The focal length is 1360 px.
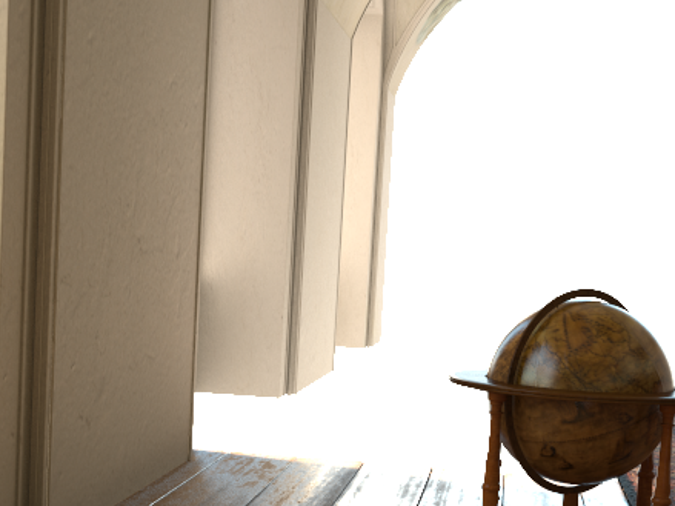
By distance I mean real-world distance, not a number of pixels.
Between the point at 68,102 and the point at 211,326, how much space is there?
294 inches

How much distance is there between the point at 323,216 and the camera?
15.9 m

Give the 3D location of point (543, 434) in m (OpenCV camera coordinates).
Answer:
(0.96, 0.85, 6.36)

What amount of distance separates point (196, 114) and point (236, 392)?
17.1 feet

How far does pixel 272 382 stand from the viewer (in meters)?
14.0

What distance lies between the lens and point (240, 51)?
14086 mm

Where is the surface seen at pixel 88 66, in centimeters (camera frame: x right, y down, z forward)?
(-128, -95, 708)

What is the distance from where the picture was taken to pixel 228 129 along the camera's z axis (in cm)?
1410

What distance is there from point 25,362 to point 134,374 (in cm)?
166

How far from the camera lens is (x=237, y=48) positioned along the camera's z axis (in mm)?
14086

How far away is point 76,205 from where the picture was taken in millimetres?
6967

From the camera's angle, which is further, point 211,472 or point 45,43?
point 211,472

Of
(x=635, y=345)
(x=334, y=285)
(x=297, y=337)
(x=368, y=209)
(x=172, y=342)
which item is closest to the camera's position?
(x=635, y=345)

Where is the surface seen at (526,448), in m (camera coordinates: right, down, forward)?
(0.90, 0.93, 6.47)

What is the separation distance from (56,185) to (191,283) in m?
2.96

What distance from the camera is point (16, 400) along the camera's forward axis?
646cm

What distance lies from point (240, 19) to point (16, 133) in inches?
313

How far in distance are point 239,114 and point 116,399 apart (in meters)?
6.66

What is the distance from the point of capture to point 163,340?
29.0 ft

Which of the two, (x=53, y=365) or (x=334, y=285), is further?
(x=334, y=285)

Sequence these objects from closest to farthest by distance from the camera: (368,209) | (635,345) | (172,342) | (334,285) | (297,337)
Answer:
(635,345) < (172,342) < (297,337) < (334,285) < (368,209)

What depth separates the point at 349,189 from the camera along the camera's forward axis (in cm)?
2187
